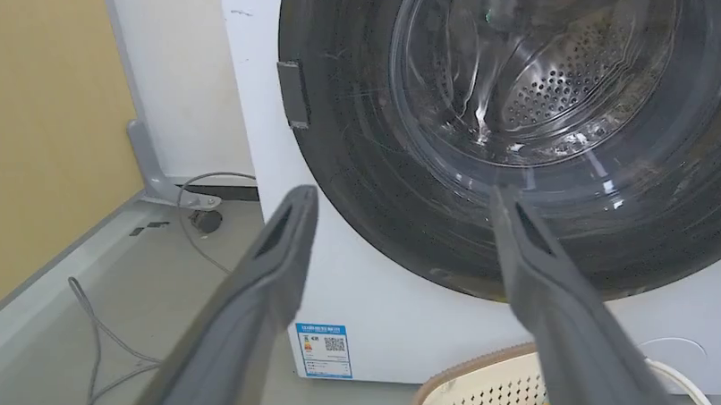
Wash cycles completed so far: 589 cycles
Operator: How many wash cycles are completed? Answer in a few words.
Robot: 589 cycles
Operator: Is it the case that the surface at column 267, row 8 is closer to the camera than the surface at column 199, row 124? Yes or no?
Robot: Yes.
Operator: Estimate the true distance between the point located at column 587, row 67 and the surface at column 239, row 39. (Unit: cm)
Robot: 34
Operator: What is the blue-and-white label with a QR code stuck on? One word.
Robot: Washer
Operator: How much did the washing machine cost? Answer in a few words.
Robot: Can't tell from the photo.
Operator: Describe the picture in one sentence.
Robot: Two gripper fingers reach toward a white front-loading washing machine with a dark round door, with a cream perforated basket below it and a grey cable on the floor to the left.
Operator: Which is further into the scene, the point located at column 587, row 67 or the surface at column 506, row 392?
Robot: surface at column 506, row 392
